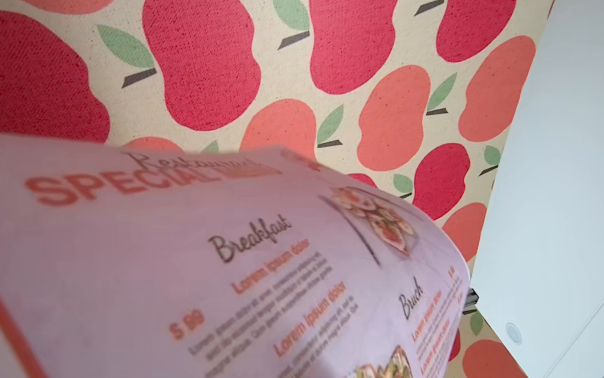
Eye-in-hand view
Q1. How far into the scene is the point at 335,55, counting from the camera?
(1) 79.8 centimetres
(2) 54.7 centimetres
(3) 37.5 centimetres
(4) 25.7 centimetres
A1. 2

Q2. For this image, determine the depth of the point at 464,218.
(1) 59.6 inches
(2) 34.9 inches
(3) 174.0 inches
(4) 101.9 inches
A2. 2

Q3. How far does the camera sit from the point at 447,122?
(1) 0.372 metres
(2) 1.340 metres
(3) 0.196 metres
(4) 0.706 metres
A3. 4

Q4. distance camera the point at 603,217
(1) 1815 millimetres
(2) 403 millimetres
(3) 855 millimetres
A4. 1

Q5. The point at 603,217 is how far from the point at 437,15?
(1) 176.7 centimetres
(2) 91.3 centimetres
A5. 1

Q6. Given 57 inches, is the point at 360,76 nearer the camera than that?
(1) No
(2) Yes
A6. 2

